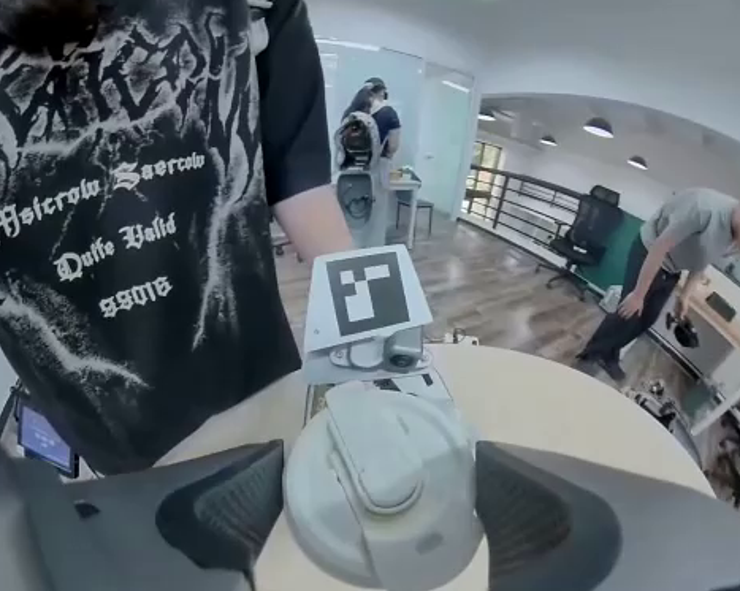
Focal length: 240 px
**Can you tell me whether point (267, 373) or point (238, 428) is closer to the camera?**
point (238, 428)

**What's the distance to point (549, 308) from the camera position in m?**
approx. 1.93 meters

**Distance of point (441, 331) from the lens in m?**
approx. 1.63 meters

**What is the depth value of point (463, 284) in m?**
approx. 2.20 meters

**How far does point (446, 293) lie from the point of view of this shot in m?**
approx. 2.05 meters

